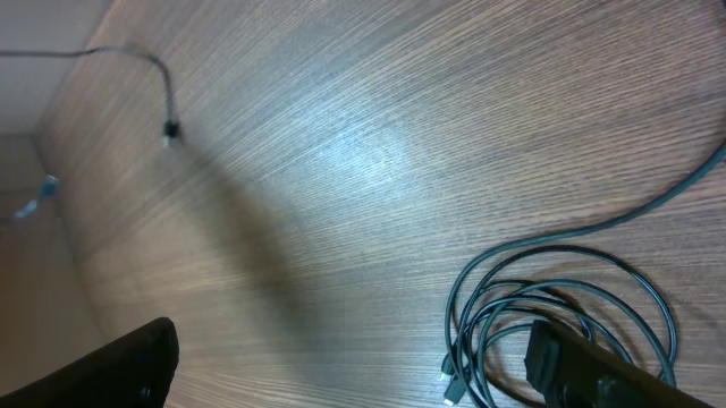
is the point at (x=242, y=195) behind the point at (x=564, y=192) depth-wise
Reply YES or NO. YES.
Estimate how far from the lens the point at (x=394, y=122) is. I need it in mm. 267 mm.
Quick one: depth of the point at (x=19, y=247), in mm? 688 mm.
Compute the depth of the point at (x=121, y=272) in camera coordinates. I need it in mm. 619 mm.
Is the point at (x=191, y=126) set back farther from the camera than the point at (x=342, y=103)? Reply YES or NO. YES.
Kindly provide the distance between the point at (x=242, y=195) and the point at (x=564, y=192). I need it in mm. 297 mm.
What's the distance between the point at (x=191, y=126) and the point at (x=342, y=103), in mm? 215 mm.
